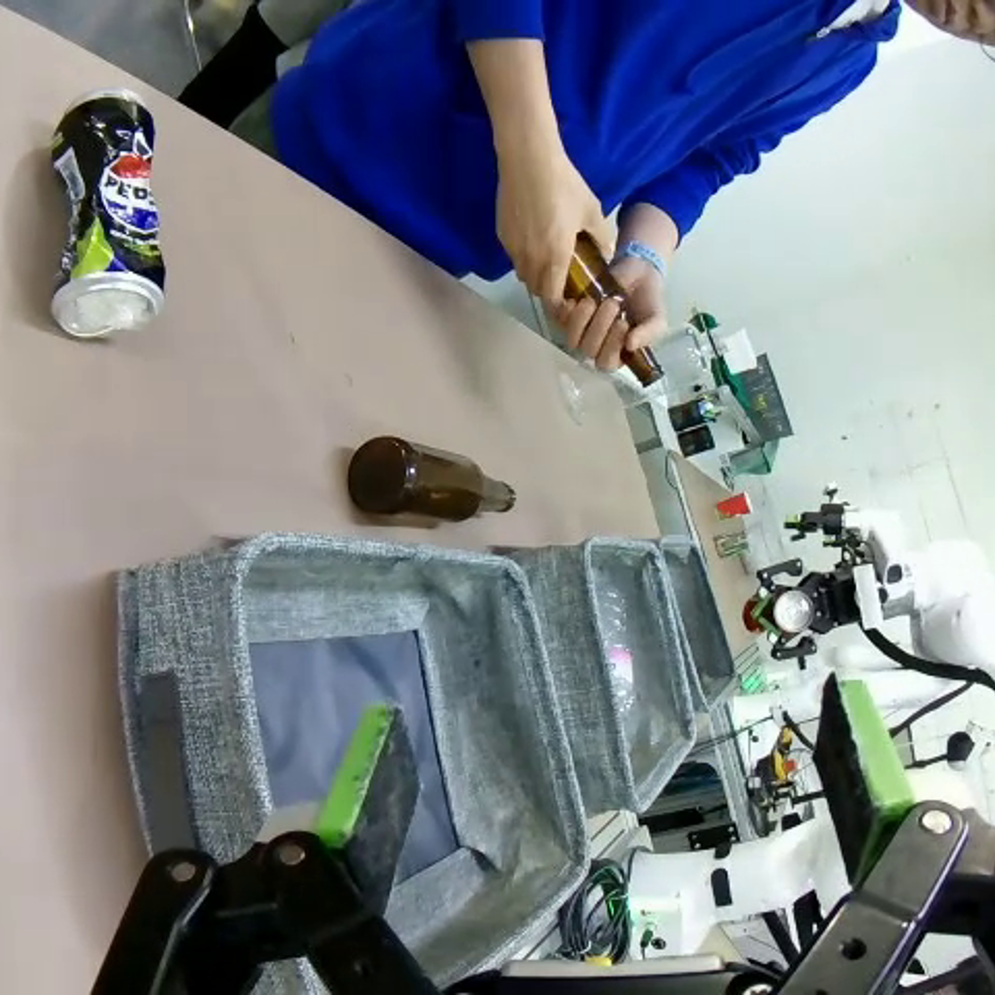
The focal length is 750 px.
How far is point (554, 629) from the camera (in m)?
0.56
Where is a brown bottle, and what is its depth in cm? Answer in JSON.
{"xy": [394, 475], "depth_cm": 49.2}
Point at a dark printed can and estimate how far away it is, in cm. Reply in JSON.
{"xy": [108, 280], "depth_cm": 30.0}
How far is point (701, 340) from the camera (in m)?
2.12
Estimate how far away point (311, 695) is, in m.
0.41
